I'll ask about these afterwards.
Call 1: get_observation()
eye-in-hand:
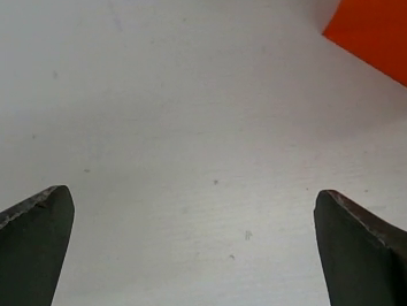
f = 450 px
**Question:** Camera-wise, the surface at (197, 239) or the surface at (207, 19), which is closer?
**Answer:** The surface at (197, 239).

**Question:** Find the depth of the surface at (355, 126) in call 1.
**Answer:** Approx. 0.36 metres.

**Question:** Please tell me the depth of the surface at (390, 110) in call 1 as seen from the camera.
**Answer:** Approx. 0.37 metres.

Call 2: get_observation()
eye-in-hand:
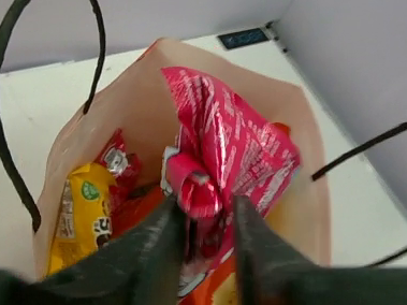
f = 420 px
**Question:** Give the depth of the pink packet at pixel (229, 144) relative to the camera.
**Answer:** Approx. 0.14 metres.

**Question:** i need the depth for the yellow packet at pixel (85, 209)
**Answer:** Approx. 0.29 metres.

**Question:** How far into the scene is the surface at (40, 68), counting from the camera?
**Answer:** Approx. 0.55 metres.

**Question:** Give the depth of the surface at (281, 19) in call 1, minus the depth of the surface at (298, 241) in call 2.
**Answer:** 0.11 metres.

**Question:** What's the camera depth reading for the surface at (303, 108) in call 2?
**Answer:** Approx. 0.30 metres.

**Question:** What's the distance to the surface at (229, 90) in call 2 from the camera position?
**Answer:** Approx. 0.16 metres.

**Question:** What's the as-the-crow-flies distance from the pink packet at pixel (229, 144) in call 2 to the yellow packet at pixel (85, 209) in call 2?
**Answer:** Approx. 0.18 metres.

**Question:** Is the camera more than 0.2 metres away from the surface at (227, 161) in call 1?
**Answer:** Yes.

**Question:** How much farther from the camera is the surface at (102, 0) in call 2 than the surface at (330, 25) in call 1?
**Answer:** 0.15 metres.

